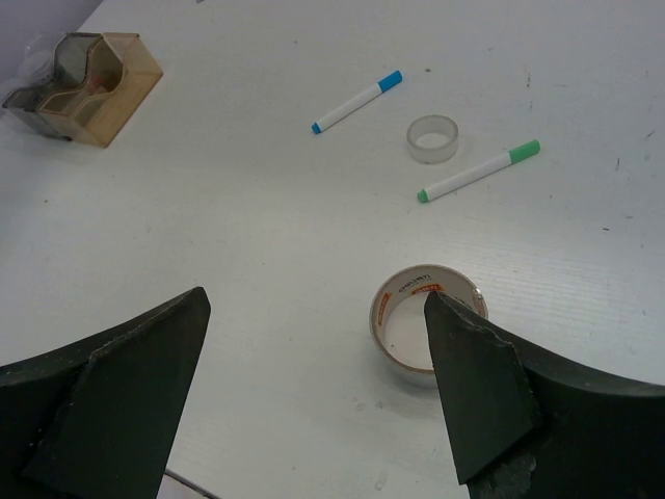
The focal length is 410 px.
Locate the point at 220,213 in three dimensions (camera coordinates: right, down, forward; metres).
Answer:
(-0.126, -0.047, 0.457)

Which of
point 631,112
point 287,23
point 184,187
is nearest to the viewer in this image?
point 631,112

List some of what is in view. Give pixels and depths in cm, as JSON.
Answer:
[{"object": "large tape roll", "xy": [400, 324], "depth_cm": 34.2}]

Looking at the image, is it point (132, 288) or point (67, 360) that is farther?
point (132, 288)

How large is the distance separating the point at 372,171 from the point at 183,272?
22.7 cm

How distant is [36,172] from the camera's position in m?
0.59

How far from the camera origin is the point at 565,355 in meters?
0.30

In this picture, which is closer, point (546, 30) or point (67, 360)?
point (67, 360)

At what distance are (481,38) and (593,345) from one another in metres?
0.37

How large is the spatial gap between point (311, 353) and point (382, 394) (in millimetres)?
71

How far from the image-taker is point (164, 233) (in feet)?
1.53

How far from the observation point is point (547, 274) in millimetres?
330

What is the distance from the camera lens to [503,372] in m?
0.09

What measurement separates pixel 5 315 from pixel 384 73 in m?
0.54

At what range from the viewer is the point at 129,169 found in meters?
0.54

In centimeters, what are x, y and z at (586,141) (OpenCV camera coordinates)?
(23.8, -10.7, 37.7)

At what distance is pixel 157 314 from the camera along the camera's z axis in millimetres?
115

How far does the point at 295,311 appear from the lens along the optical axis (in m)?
0.38
